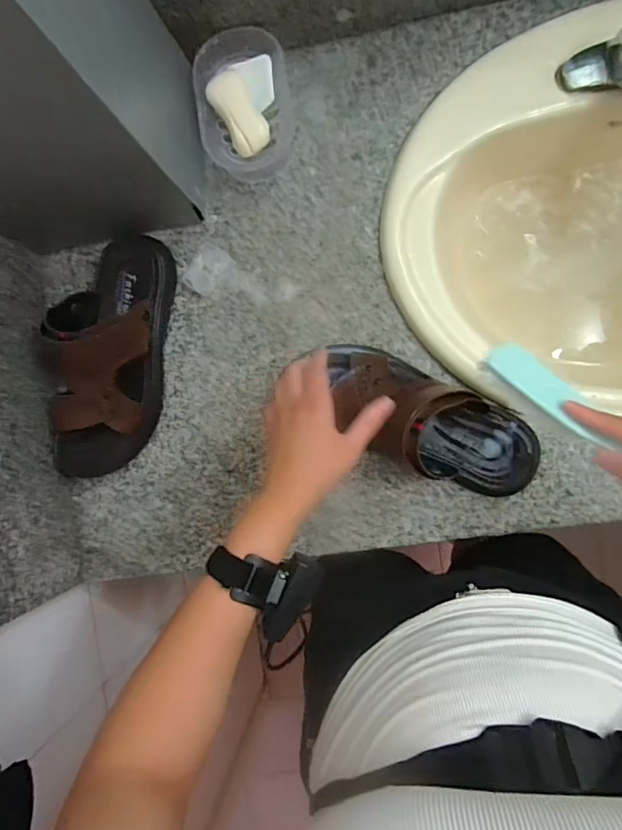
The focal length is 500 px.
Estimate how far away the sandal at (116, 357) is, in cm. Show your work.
Endpoints: (117, 239), (90, 478)
Real size ≈ 27.3 cm
Size in pixels = sqrt((117 - 90)^2 + (478 - 239)^2) = 241 px
Distance = focal length * real size / size in pixels = 500 * 27.3 / 241 = 56.6 cm
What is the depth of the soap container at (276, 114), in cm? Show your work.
Endpoints: (232, 28), (254, 181)
Real size ≈ 17.6 cm
Size in pixels = sqrt((254 - 232)^2 + (181 - 28)^2) = 155 px
Distance = focal length * real size / size in pixels = 500 * 17.6 / 155 = 56.8 cm
